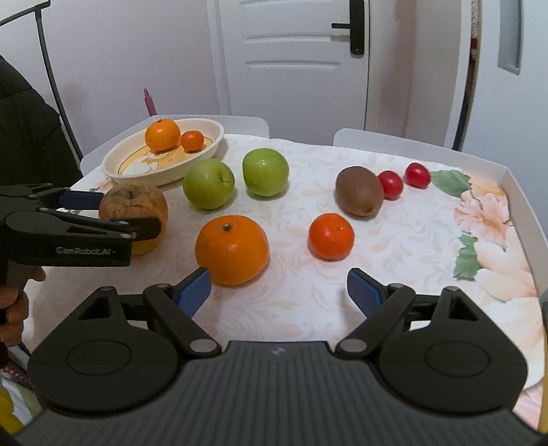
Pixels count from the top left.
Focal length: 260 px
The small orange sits 200 mm from the camera.
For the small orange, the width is 39 mm.
